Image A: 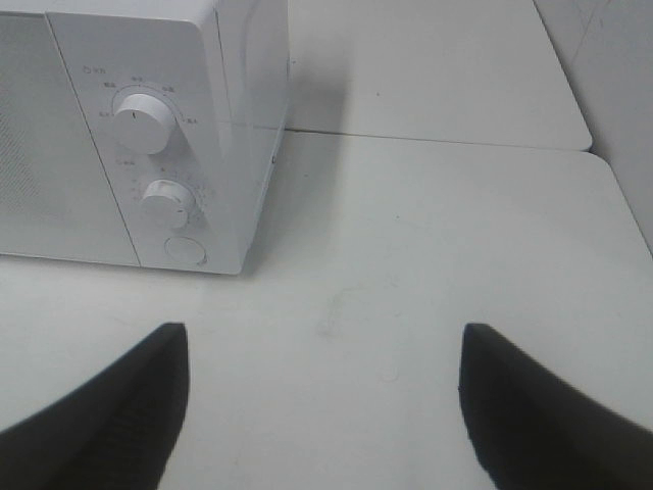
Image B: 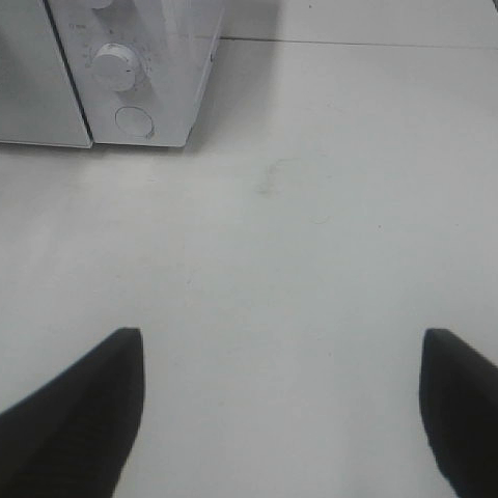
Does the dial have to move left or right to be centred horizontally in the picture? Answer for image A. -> Right.
